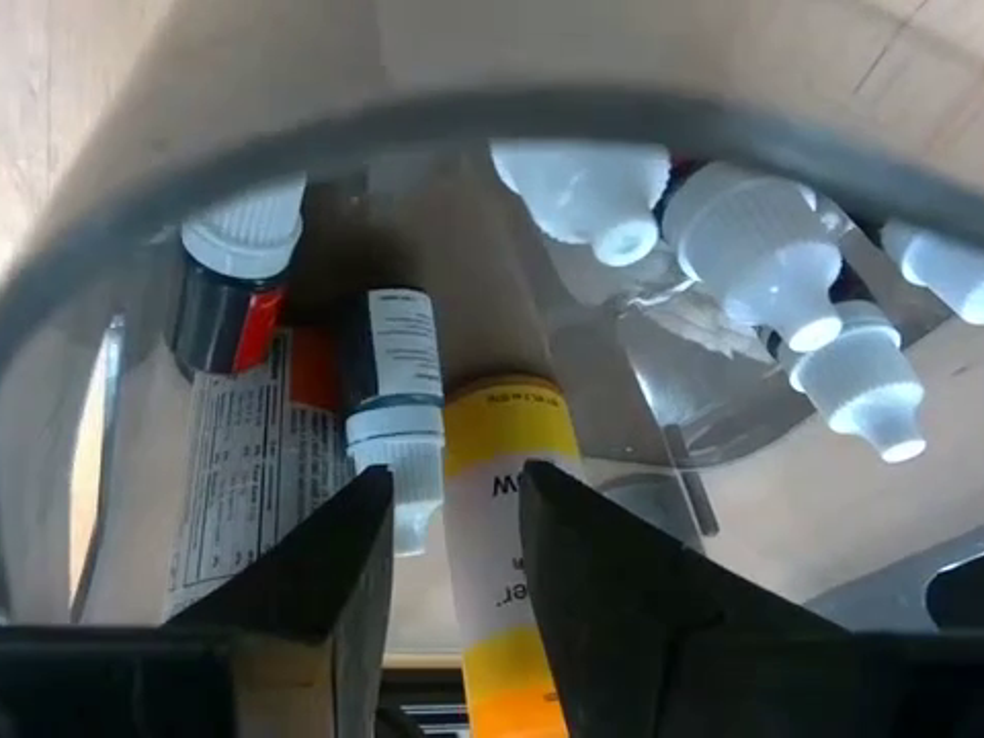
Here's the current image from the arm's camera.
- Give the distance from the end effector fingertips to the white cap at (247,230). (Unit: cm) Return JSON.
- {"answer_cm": 5.3}
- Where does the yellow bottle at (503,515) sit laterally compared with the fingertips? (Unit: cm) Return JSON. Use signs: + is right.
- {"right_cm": 1.1}
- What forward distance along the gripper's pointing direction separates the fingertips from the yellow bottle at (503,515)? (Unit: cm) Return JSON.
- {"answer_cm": 2.4}
